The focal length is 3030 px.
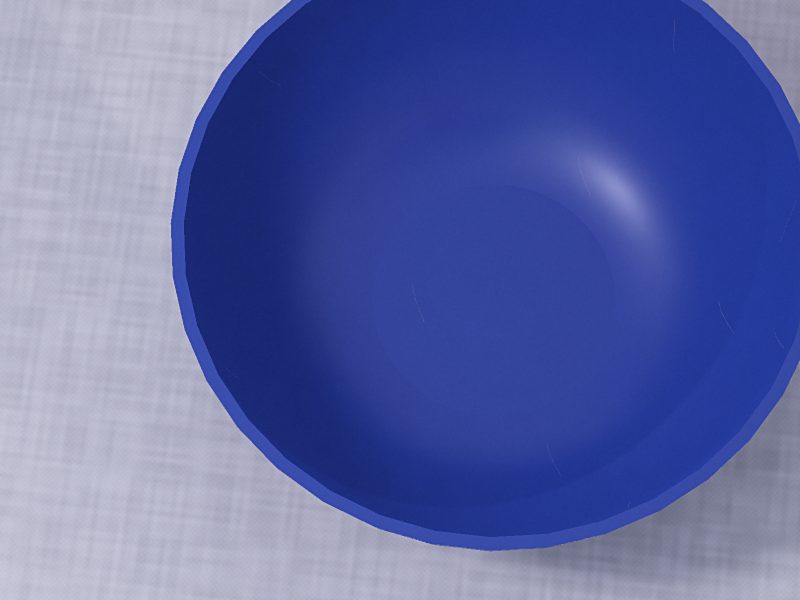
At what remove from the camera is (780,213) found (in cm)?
70.7

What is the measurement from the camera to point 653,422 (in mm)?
717

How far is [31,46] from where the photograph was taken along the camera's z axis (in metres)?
0.764

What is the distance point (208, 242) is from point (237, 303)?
0.017 meters

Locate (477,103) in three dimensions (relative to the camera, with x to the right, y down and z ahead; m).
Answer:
(0.019, -0.048, 0.745)

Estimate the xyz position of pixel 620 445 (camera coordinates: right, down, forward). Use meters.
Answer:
(0.052, 0.034, 0.717)

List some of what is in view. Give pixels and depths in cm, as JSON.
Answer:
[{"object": "bowl", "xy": [493, 258], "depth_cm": 74.1}]

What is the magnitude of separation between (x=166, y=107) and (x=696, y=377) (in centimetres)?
15.1

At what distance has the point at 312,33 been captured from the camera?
718 mm

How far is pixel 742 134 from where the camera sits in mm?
716

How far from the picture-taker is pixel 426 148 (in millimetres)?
747

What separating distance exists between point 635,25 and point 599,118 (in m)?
0.029

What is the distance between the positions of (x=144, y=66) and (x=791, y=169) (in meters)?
0.169

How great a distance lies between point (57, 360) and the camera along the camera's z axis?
73.8cm

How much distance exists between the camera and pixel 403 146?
0.745m
